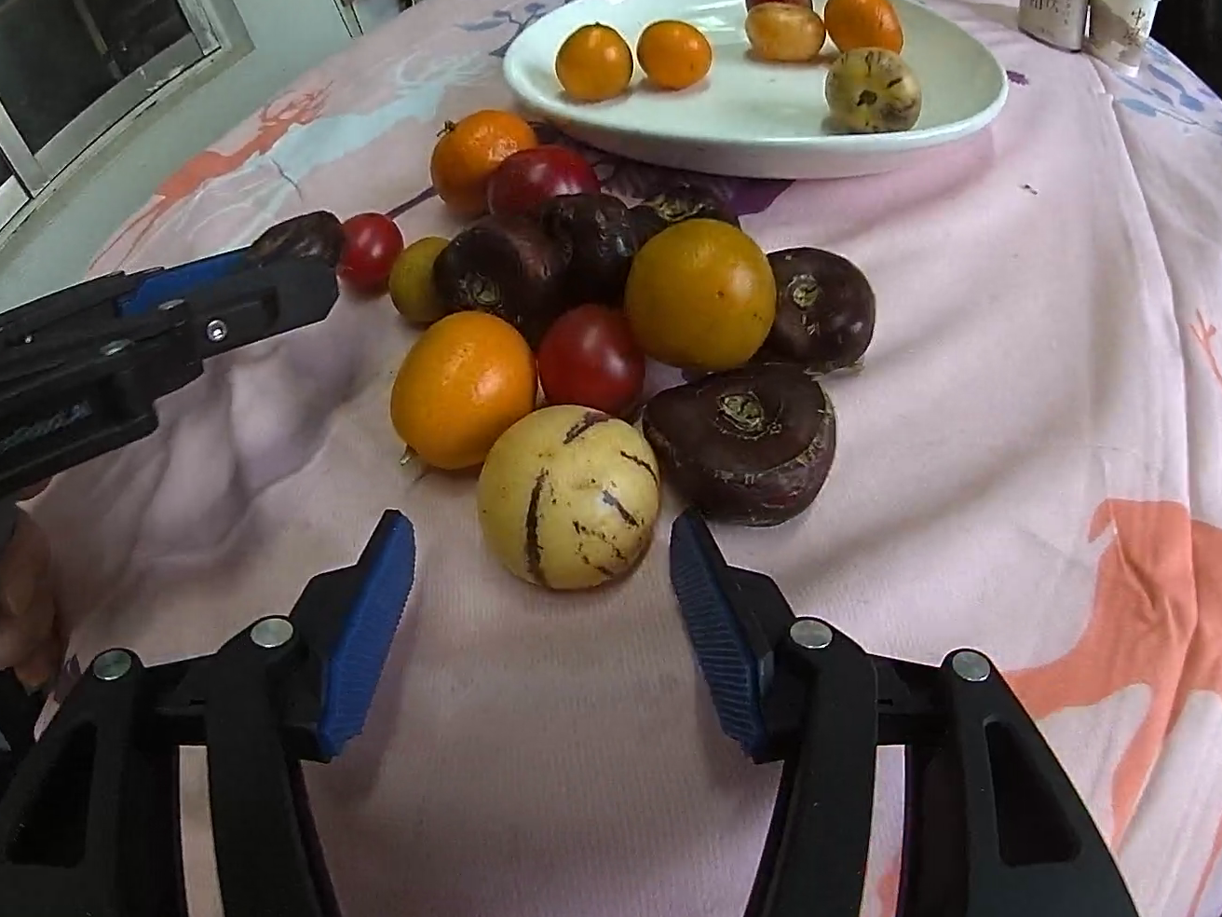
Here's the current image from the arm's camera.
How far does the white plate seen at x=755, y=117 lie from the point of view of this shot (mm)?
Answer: around 227 mm
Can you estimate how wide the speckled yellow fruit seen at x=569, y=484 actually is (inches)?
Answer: around 1.5 in
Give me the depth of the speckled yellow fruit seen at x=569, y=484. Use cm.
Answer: around 11.1 cm
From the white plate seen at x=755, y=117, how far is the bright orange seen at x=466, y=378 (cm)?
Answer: around 18.7 cm
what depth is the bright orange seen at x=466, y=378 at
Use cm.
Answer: around 13.5 cm
